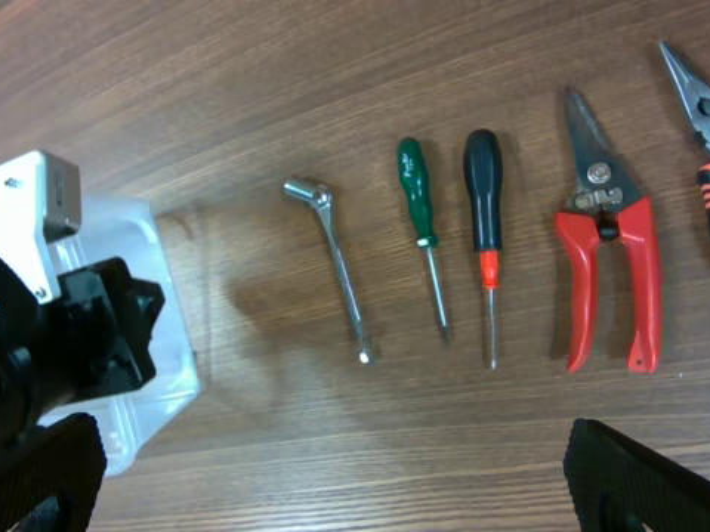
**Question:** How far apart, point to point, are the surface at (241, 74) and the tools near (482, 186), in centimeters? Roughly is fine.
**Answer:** Somewhere around 21 cm.

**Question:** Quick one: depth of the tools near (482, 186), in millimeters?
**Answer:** Close to 296 mm.

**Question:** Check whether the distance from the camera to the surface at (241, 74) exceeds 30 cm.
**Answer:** yes

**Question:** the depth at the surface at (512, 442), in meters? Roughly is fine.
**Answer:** Its depth is about 0.30 m.

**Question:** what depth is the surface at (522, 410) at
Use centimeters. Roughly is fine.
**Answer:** Depth: 30 cm.

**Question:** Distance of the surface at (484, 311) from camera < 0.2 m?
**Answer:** no

